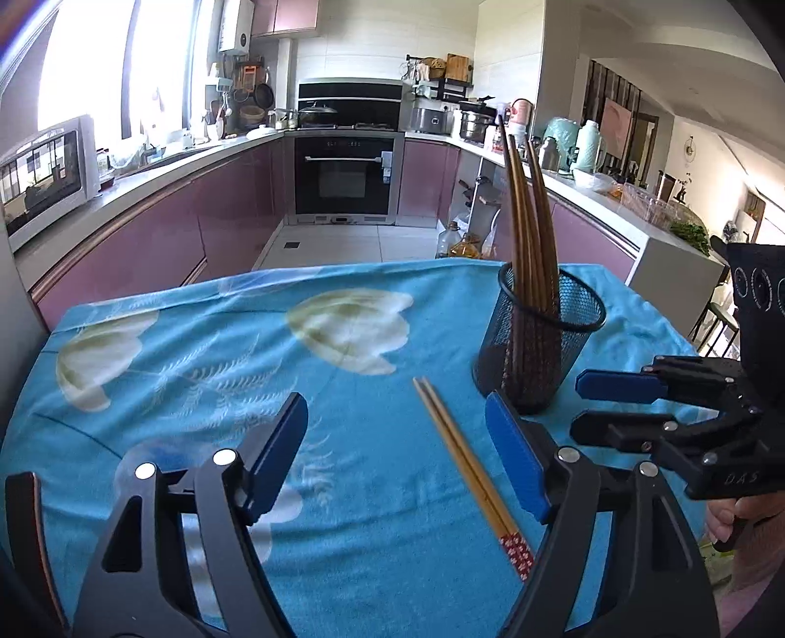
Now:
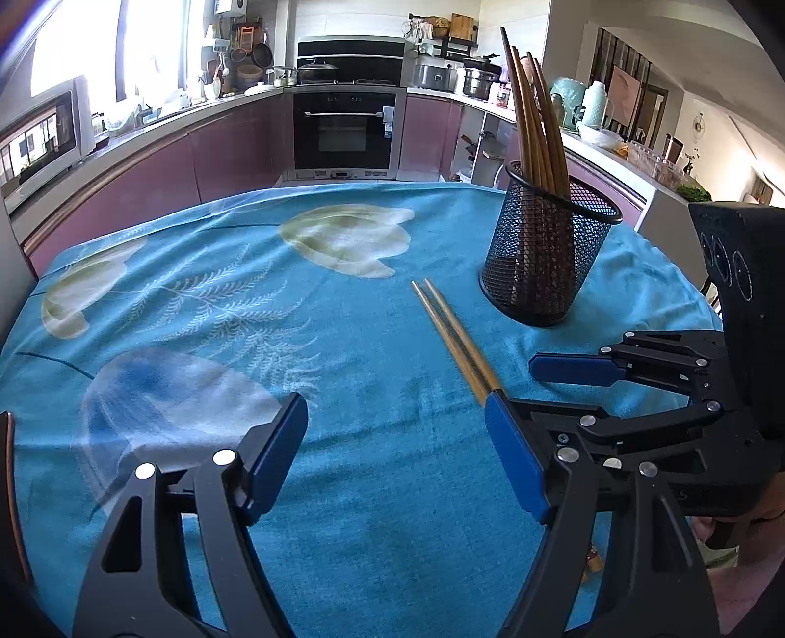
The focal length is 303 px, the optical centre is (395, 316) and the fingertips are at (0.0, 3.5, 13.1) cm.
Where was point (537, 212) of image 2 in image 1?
[524, 329]
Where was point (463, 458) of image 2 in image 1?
[453, 536]
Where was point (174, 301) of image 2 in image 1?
[193, 390]
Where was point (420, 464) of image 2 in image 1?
[417, 543]
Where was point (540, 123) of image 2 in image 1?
[533, 225]
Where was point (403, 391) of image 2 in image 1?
[403, 485]
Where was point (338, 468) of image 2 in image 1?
[352, 548]
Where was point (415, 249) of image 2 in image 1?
[414, 341]
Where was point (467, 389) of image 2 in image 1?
[458, 479]
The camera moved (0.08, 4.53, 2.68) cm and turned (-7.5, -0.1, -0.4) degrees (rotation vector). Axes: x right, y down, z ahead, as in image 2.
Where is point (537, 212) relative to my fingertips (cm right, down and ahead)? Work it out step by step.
Same point in image 1: (524, 329)
Lens distortion: too large to triangulate
Depth by eye ~ 16.2 cm
Right of the camera ~ 8.6 cm
Down from the camera ~ -6.4 cm
From the fingertips = (right, down, depth) - fingertips = (8.6, -6.4, 16.2) - (0.0, 3.5, 13.1) = (8.6, -9.9, 3.1) cm
Would closing now pinch that exact spot? no
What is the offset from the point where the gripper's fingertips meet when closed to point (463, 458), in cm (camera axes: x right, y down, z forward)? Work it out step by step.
Same point in image 1: (453, 536)
Lens distortion: too large to triangulate
Depth by eye ~ 13.7 cm
Right of the camera ~ 3.4 cm
Down from the camera ~ 7.1 cm
From the fingertips = (right, down, depth) - fingertips = (3.4, 7.1, 13.7) - (0.0, 3.5, 13.1) = (3.4, 3.6, 0.6) cm
Would closing now pinch that exact spot? no
